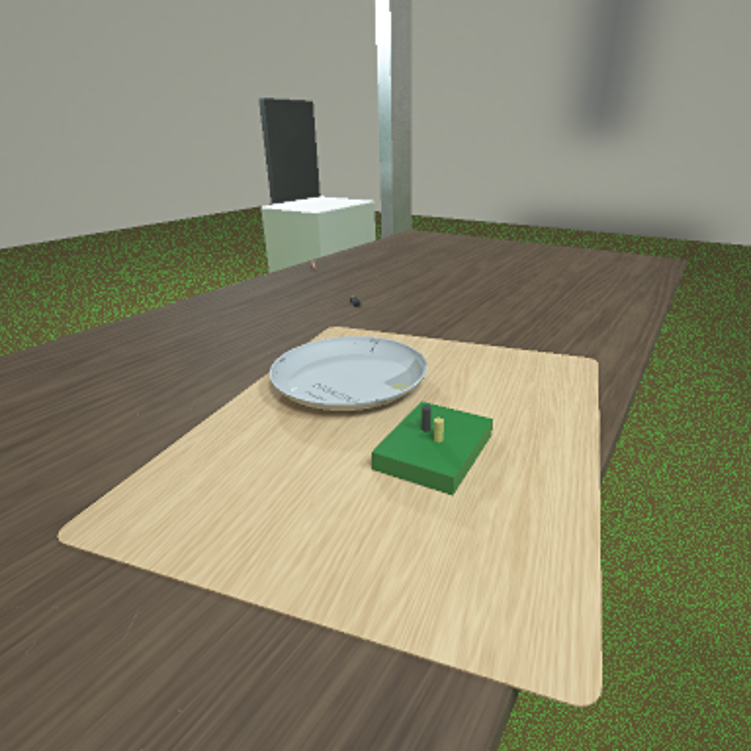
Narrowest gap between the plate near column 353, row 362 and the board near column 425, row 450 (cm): 1.8 cm
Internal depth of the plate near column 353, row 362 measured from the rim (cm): 1.5 cm
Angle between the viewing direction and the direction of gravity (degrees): 64 deg
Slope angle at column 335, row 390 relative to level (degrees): 0 deg
